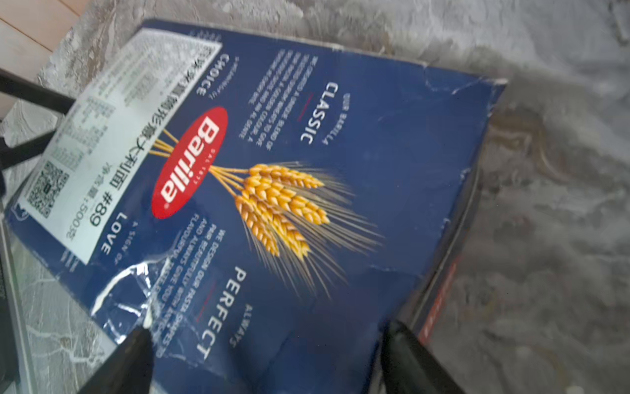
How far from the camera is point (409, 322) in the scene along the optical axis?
0.114 metres

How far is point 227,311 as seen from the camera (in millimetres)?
115

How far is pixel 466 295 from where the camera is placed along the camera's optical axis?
6.62 inches

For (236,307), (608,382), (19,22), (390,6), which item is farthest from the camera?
(19,22)

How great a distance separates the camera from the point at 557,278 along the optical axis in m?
0.159

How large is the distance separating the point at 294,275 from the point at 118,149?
0.347 ft

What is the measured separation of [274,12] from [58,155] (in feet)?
0.611

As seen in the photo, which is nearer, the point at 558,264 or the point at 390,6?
the point at 558,264

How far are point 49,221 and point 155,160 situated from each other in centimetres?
6.4

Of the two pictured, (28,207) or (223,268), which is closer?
(223,268)

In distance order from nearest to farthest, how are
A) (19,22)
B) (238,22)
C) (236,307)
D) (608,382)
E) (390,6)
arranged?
(236,307) → (608,382) → (390,6) → (238,22) → (19,22)

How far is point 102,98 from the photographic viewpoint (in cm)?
16.3

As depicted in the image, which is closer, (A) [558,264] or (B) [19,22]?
(A) [558,264]

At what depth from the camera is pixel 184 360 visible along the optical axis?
0.114 metres

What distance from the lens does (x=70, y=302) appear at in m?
0.262

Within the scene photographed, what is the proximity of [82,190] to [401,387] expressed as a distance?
153 mm

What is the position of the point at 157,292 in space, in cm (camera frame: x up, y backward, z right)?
(-3.3, -12.4, -6.0)

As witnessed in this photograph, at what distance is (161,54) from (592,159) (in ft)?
0.695

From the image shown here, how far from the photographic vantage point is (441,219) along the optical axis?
4.36 inches

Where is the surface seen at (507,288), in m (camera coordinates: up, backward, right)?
(-0.035, -0.164, 0.081)

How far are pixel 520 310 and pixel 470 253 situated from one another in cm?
2.6

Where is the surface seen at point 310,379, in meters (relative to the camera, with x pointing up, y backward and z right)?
(-0.048, -0.103, -0.003)

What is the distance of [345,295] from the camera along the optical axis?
0.356 ft
